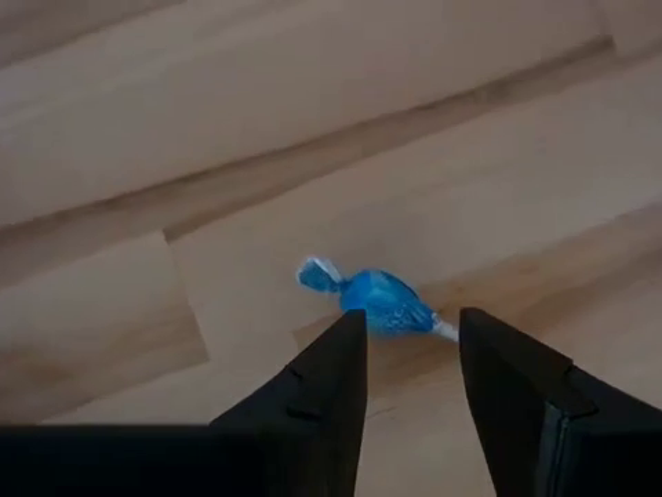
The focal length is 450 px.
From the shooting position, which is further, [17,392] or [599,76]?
[17,392]

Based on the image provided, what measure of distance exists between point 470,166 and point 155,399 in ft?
0.41

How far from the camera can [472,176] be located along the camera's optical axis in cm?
13.5

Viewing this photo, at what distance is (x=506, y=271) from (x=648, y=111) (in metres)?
0.07

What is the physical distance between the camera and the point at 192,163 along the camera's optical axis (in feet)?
0.47

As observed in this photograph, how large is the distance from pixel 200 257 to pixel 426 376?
0.08 m

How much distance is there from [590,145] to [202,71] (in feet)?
0.40

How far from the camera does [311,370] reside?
0.240ft

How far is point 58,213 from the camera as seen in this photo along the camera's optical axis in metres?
0.15

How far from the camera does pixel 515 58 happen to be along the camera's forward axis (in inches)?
5.23

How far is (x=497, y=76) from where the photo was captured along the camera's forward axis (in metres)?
0.13

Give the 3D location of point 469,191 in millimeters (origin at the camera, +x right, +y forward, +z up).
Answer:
(43, 135, 18)

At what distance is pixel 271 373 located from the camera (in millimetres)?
143

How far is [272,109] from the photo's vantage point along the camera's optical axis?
14.1 cm

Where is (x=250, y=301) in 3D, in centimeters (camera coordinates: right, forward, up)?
(-2.5, 14.3, -1.7)

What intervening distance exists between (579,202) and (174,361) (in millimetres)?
137

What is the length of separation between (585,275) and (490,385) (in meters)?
0.07

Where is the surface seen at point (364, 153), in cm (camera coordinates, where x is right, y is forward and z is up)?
(1.1, 13.9, 2.9)

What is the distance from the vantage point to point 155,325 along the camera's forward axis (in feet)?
0.48
